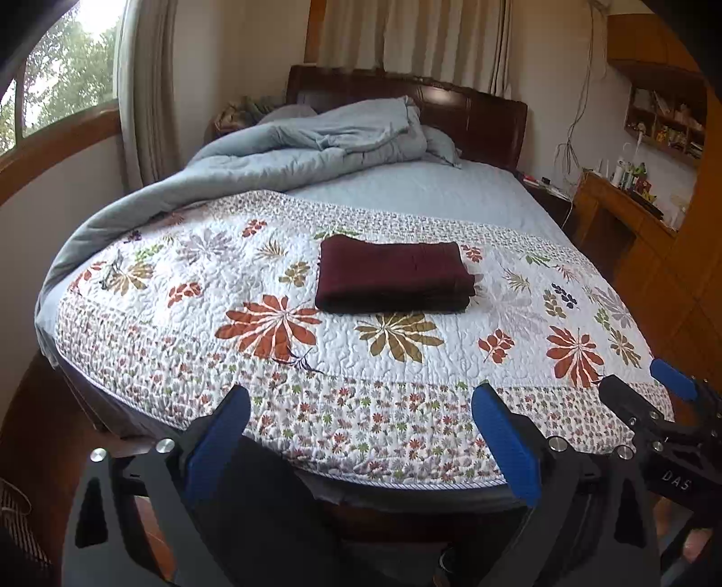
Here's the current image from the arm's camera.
Which of these two is further from the camera: the spot at (541, 179), the dark wooden headboard at (478, 117)? Return JSON. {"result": "spot at (541, 179)"}
Which one is more in the foreground, the spot at (186, 353) or the dark maroon pants? Return JSON. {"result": "spot at (186, 353)"}
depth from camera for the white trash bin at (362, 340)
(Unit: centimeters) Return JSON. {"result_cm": null}
At which pixel can you see the white floral quilt, and how far away, in centimeters? Return JSON. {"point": [270, 361], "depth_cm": 39.6}
